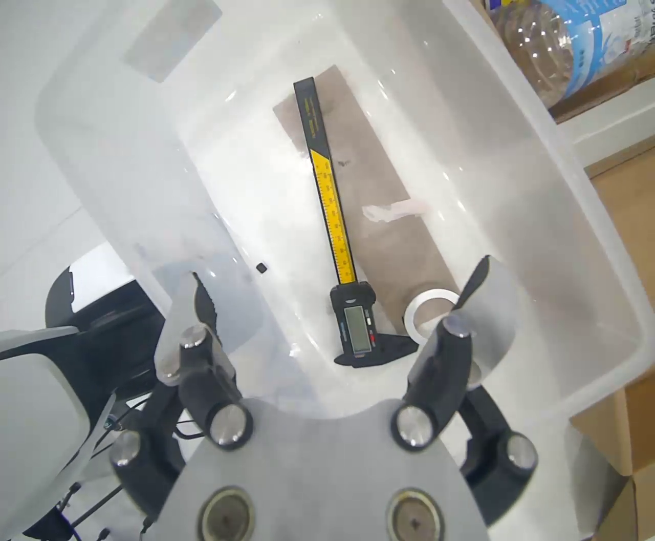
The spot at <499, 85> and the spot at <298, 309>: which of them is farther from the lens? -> The spot at <298, 309>.
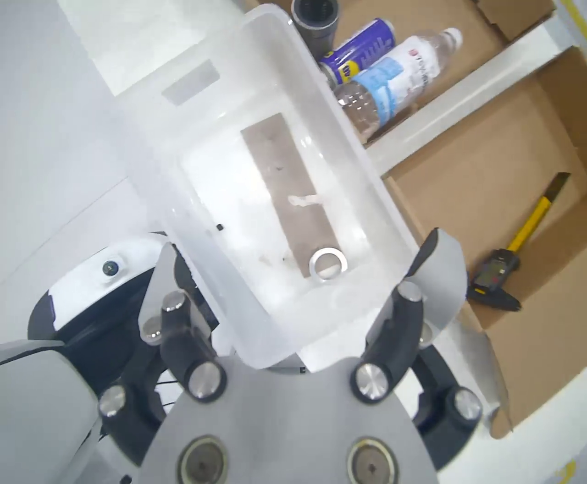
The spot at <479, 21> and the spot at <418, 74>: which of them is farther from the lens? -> The spot at <479, 21>.
